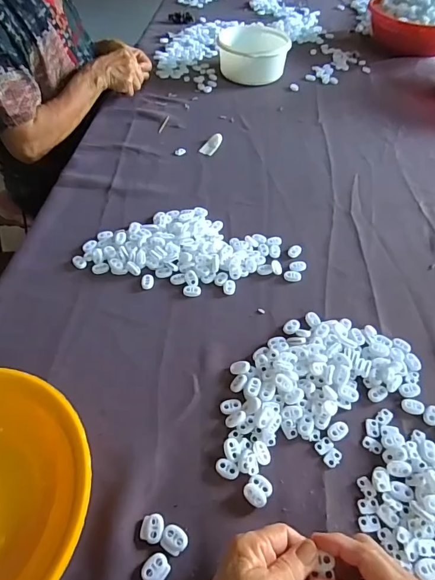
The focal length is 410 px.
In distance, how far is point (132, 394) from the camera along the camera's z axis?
443 mm

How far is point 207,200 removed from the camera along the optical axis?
0.672 metres

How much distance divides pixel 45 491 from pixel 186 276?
0.294 metres

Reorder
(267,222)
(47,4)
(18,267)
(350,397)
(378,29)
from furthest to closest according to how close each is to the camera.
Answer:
(378,29)
(47,4)
(267,222)
(18,267)
(350,397)

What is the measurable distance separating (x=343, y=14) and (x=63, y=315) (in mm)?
1354

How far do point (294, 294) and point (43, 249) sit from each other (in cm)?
35.5

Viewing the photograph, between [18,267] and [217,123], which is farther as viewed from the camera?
[217,123]

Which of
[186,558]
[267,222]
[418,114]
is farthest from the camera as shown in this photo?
[418,114]

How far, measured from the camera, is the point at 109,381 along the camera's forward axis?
0.452m

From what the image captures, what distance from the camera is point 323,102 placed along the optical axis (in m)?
0.911

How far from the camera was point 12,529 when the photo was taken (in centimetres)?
34.7

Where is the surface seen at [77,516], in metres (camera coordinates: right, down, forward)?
(-0.114, 0.186, 0.335)

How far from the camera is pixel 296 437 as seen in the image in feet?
1.363

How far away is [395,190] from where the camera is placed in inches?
27.94

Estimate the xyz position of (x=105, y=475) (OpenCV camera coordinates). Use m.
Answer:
(-0.105, 0.174, 0.383)

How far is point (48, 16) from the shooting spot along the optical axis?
76.7 cm

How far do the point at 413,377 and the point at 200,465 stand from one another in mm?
259

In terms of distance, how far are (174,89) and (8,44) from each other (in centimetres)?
36.0

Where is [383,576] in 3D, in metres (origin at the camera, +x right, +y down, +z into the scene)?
(0.116, 0.199, 0.285)

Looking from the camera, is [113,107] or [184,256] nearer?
[184,256]

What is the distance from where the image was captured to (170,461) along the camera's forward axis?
1.295 feet

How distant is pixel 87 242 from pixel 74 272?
0.182ft
